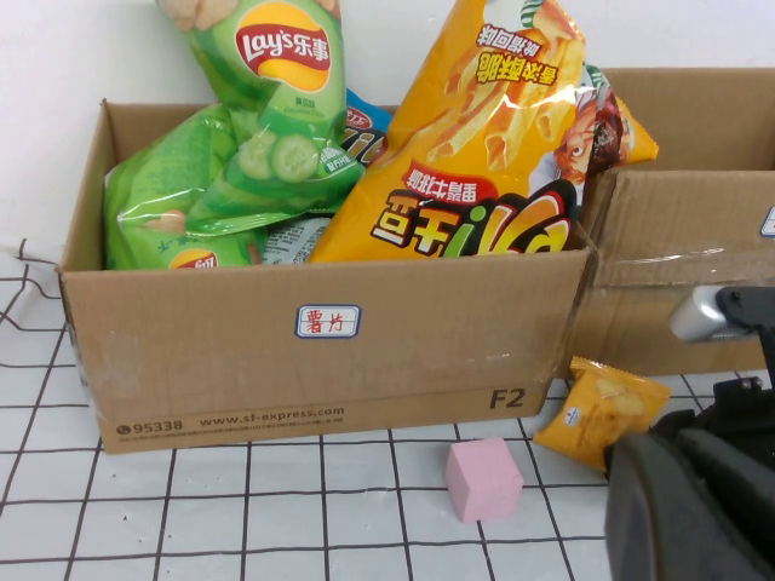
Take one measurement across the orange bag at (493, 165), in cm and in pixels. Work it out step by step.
Real size ≈ 13.6 cm
Edge pixels: (398, 111), (578, 214)
Apparent size = √((578 − 398)² + (214 − 111)²) = 207 px
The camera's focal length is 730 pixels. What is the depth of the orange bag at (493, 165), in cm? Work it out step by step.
Distance from the camera = focal length × real size / apparent size = 730 × 13.6 / 207 = 48.0 cm
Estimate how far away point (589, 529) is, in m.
0.50
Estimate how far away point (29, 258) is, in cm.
65.0
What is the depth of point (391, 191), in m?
0.47
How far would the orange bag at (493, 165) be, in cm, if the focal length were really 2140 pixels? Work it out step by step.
Distance from the camera = focal length × real size / apparent size = 2140 × 13.6 / 207 = 140.6 cm
